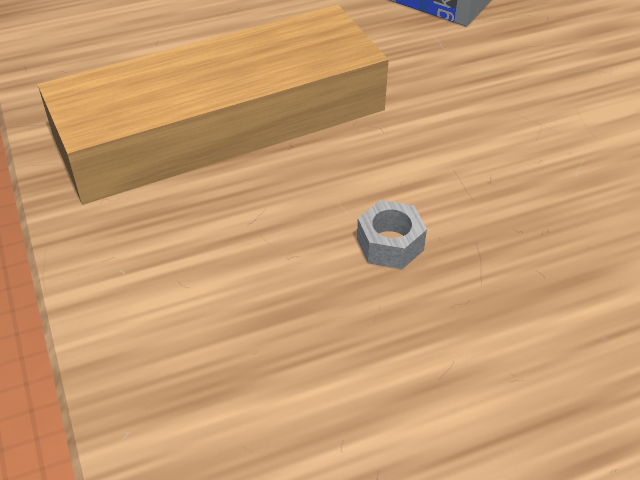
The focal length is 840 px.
Measured across, the nut comes to 1.8 centimetres.
The camera sees the nut at a depth of 23.0 centimetres.
